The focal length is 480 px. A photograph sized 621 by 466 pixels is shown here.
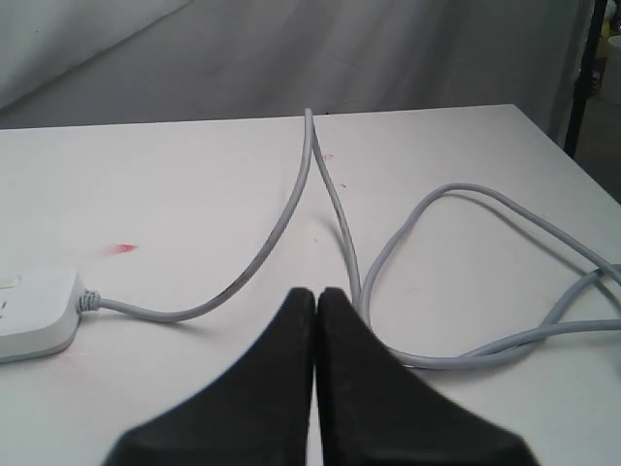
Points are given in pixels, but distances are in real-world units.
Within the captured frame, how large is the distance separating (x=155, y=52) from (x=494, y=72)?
65.6 centimetres

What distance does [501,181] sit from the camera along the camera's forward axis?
521 millimetres

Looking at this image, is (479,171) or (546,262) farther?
(479,171)

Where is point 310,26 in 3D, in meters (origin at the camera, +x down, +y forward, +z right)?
(-0.349, 0.899, 0.003)

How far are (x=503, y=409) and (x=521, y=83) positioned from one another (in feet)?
2.744

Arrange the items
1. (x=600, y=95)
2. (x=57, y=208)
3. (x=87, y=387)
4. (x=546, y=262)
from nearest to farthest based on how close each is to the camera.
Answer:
1. (x=87, y=387)
2. (x=546, y=262)
3. (x=57, y=208)
4. (x=600, y=95)

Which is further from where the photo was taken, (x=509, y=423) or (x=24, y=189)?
(x=24, y=189)

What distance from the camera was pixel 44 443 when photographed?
0.285 meters

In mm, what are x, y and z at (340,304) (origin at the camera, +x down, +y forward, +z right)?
(20, 106, 7)

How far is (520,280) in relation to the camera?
392 mm

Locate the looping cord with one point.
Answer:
(330, 194)

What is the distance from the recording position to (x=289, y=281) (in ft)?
1.307

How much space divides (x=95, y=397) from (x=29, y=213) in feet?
0.868

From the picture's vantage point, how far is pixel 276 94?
3.152 feet

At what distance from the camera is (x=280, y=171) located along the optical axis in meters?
0.556

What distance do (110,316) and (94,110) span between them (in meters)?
0.680

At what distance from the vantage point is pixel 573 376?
0.315 m

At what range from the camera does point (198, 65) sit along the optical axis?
910mm
